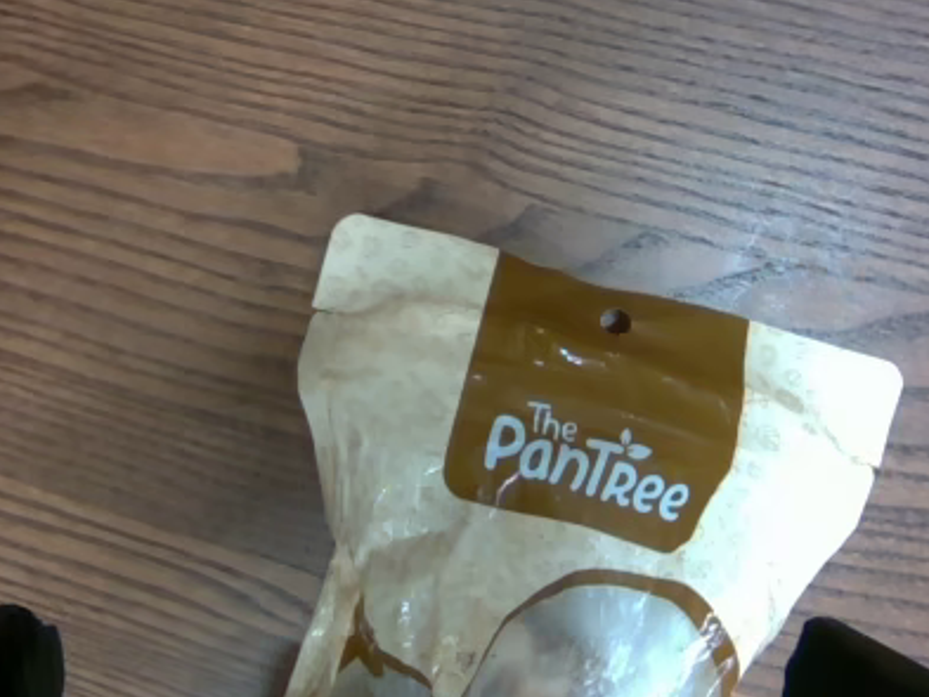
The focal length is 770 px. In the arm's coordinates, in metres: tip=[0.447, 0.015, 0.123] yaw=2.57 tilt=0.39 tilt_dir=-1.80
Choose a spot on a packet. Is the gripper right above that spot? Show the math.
Packet: at (603, 447)
Spot straight below the gripper: (460, 491)
Error right in the image: about 0.033 m
Error up in the image: about 0.011 m
Image right, in the arm's axes = (cos(yaw), sin(yaw)) = (cos(2.57), sin(2.57)) = (-0.841, 0.541)
Image up, in the arm's axes = (-sin(yaw), cos(yaw)) = (-0.541, -0.841)
Move = error right * image right + error up * image up = 0.033 * (-0.841, 0.541) + 0.011 * (-0.541, -0.841) = (-0.034, 0.009) m
New position = tip + move = (0.447, 0.015) + (-0.034, 0.009) = (0.413, 0.024) m
Length of the move = sqrt((-0.034)^2 + 0.009^2) = 0.035 m
Lined up (within 0.02 m)? 0.035 >= 0.02, so no
